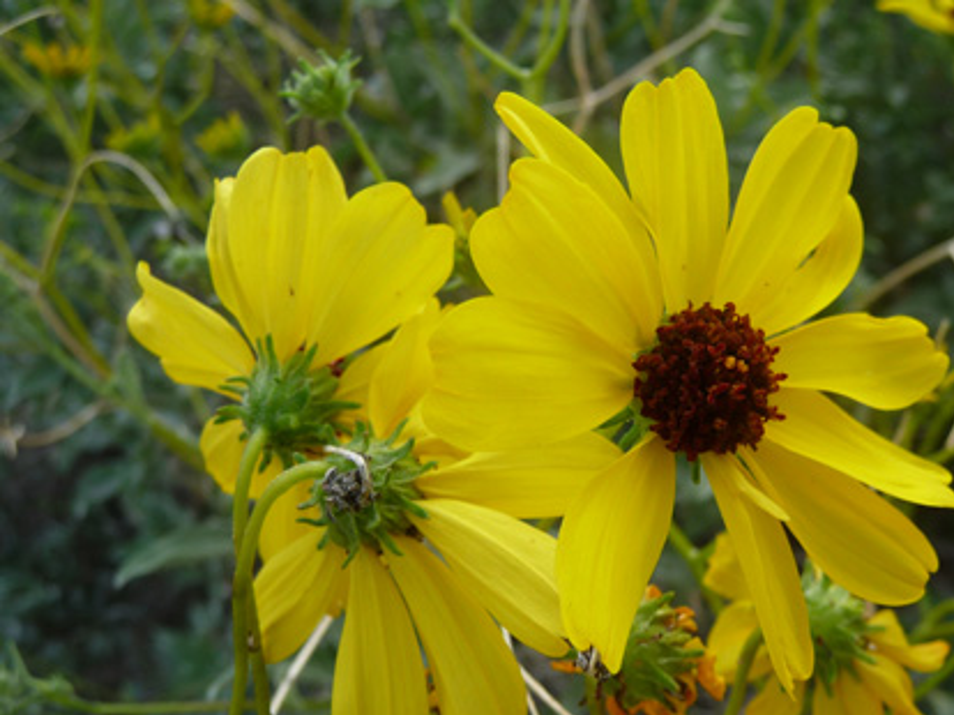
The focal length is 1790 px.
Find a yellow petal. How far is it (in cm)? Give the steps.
Pixel: (678, 181)
Edges: (667, 79), (694, 305)
Span in the image = √((694 − 667)² + (305 − 79)²) = 228 px
Physical span ≈ 1.7 cm
Depth = focal length × physical span / span in the image = 1790 × 1.7 / 228 = 13.3 cm
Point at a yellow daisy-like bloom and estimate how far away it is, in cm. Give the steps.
Pixel: (692, 360)
Edges: (517, 98), (881, 600)
Span in the image = √((881 − 517)² + (600 − 98)²) = 620 px
Physical span ≈ 4.7 cm
Depth = focal length × physical span / span in the image = 1790 × 4.7 / 620 = 13.6 cm
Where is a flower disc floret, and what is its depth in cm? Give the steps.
Pixel: (708, 381)
Edges: (694, 460), (713, 307)
Span in the image = √((713 − 694)² + (460 − 307)²) = 154 px
Physical span ≈ 1.2 cm
Depth = focal length × physical span / span in the image = 1790 × 1.2 / 154 = 13.9 cm
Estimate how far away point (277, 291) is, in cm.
14.1
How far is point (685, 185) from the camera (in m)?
0.137
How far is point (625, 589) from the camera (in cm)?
13.0
